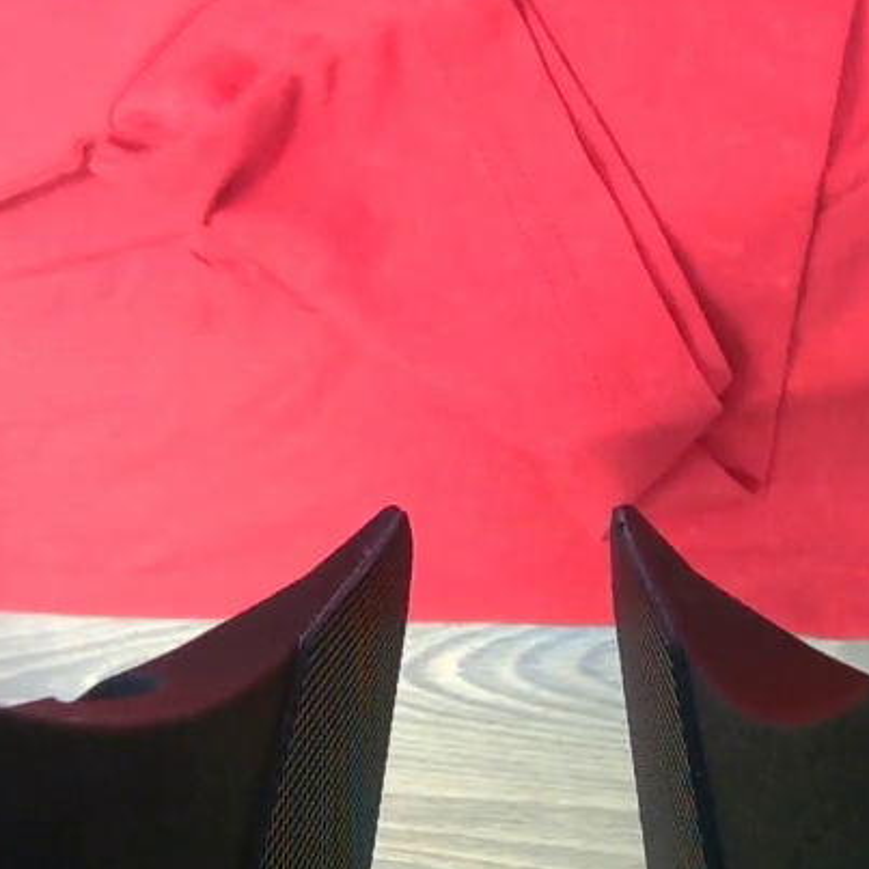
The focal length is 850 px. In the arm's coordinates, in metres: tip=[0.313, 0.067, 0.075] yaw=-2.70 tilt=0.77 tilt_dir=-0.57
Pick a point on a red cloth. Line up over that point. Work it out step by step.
Red cloth: at (781, 223)
Going straight down, the gripper lands at: (623, 445)
Error right in the picture ≈ 0.032 m
Error up in the picture ≈ 0.050 m
Picture right, in the arm's axes = (cos(yaw), sin(yaw)) = (cos(-2.70), sin(-2.70)) = (-0.904, -0.427)
Picture up, in the arm's axes = (-sin(yaw), cos(yaw)) = (0.427, -0.904)
Move = error right × picture right + error up × picture up = 0.032 × (-0.904, -0.427) + 0.050 × (0.427, -0.904) = (-0.008, -0.059) m
New position = tip + move = (0.313, 0.067) + (-0.008, -0.059) = (0.305, 0.008) m
Distance to move = √((-0.008)² + (-0.059)²) = 0.060 m
Lined up to begin with (within 0.02 m)? 0.060 ≥ 0.02, so no
